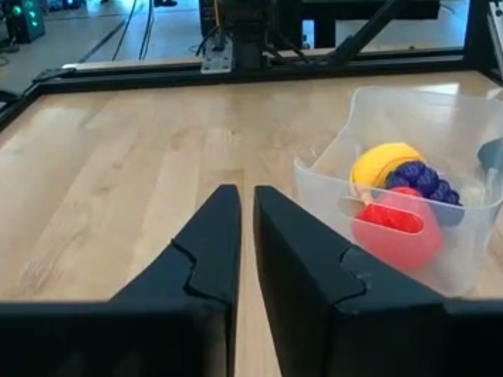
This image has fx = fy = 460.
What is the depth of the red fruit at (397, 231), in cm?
30.9
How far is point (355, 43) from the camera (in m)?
0.740
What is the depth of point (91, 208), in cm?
46.1
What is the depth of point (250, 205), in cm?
44.5
